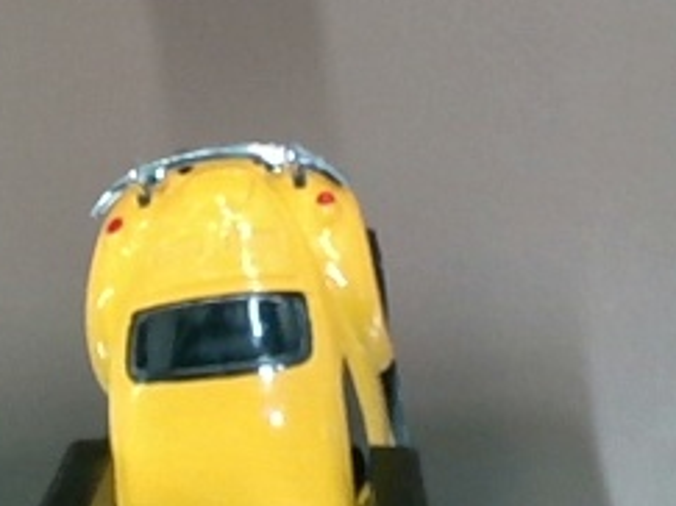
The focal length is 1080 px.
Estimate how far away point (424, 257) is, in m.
0.318
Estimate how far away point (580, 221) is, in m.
0.309
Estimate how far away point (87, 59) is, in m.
0.321
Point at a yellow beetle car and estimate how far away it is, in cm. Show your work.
Position in the image: (237, 323)
Opposite edges: (117, 487), (397, 441)
Size in the image = sqrt((397 - 117)**2 + (487 - 441)**2) = 284 px
True size ~ 4.3 cm
Depth = focal length * true size / size in the image = 1080 * 4.3 / 284 = 16.4 cm
